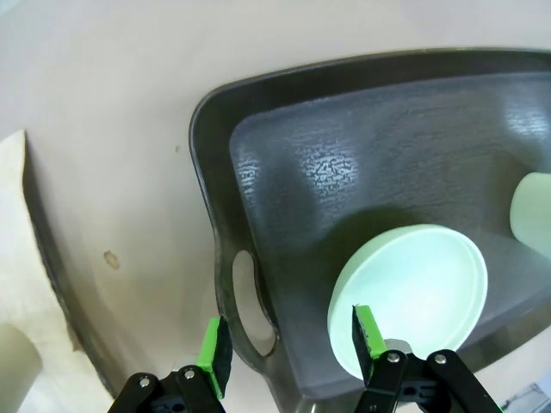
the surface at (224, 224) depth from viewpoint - 20 centimetres
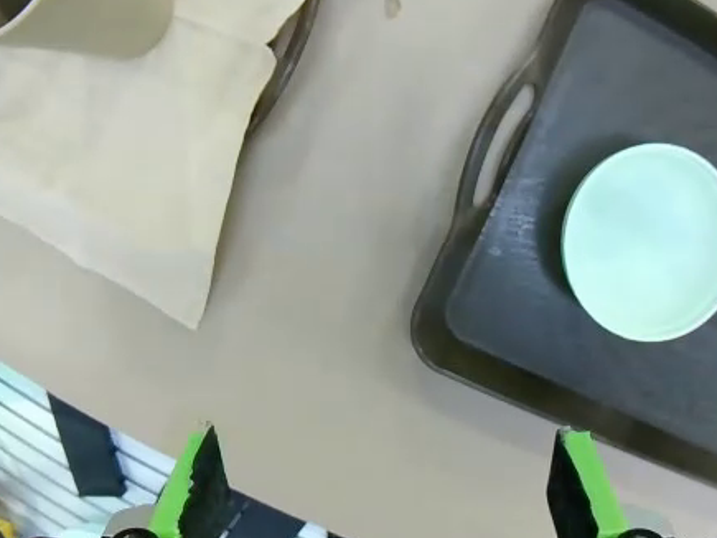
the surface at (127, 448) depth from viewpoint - 59 centimetres
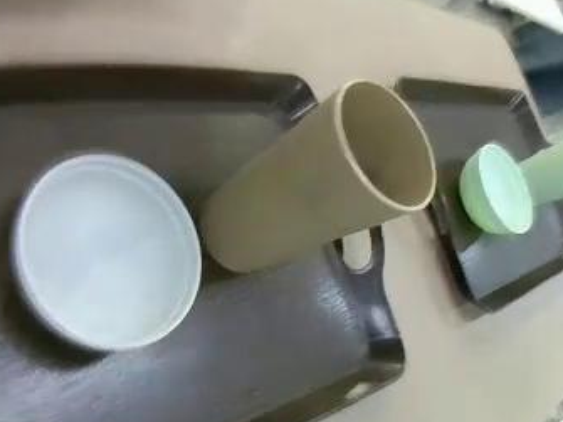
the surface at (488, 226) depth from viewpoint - 70 centimetres
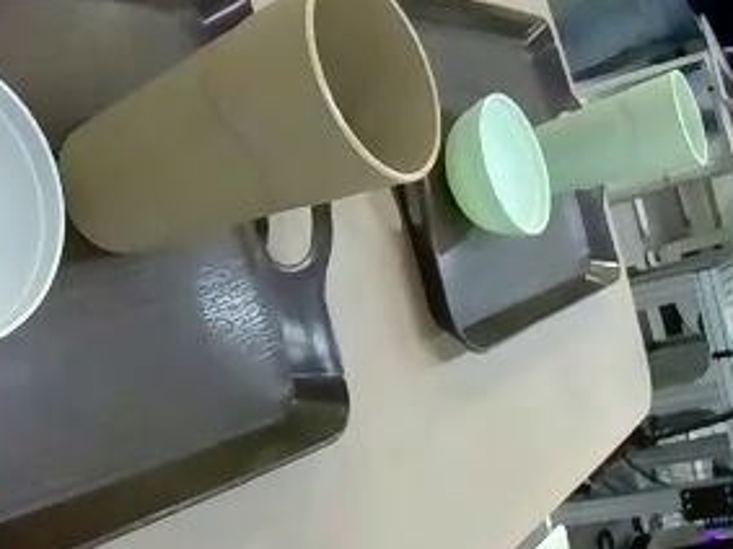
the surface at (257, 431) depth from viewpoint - 54 centimetres
